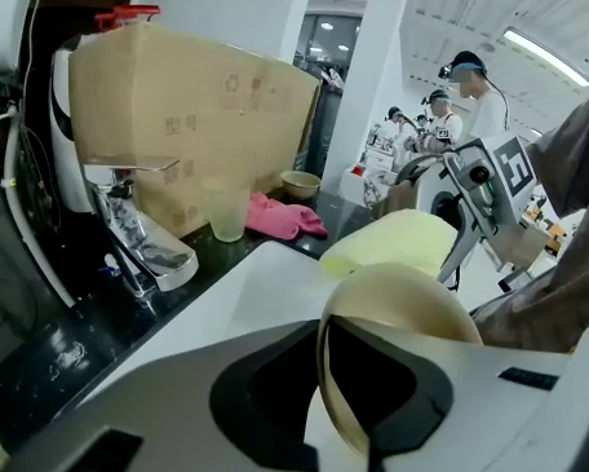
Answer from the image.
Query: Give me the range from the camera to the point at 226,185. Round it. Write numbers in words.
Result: Forty-one centimetres
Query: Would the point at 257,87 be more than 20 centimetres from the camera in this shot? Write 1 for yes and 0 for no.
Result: 1
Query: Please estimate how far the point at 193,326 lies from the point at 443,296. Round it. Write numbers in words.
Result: Twenty-seven centimetres
